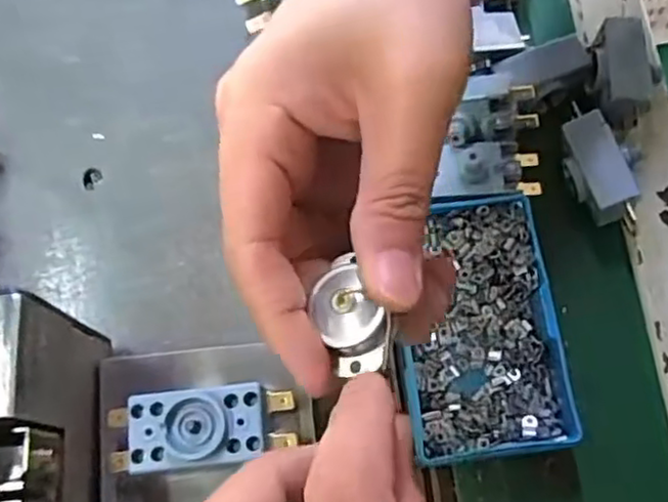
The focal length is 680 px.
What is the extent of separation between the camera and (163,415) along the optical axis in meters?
0.233

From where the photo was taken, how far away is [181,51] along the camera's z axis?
339 millimetres

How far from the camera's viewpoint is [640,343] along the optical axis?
0.312 metres

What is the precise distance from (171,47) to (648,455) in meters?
0.292

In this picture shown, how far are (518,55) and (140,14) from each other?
18.3 cm

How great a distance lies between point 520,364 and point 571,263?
0.191 ft

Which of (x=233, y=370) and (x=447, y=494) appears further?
(x=447, y=494)

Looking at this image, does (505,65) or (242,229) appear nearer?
(242,229)

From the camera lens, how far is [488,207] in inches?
12.30

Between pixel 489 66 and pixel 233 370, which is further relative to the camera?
pixel 489 66

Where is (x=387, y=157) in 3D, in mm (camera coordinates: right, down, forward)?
(14, -24, 178)

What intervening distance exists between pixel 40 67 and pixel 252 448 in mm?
218

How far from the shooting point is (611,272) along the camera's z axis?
323 mm

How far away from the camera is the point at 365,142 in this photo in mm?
180

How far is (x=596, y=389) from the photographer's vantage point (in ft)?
1.005

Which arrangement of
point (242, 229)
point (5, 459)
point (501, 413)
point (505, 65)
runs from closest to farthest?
1. point (242, 229)
2. point (5, 459)
3. point (501, 413)
4. point (505, 65)

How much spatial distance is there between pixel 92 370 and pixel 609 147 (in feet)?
0.799

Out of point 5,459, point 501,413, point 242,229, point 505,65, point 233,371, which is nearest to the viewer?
point 242,229

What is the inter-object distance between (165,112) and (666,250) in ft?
0.810

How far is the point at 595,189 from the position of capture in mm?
310

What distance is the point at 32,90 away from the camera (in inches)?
13.20

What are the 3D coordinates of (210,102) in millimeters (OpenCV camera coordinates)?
(-57, -68, 331)

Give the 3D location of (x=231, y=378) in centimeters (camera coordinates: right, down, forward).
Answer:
(-3.9, 4.9, 25.9)
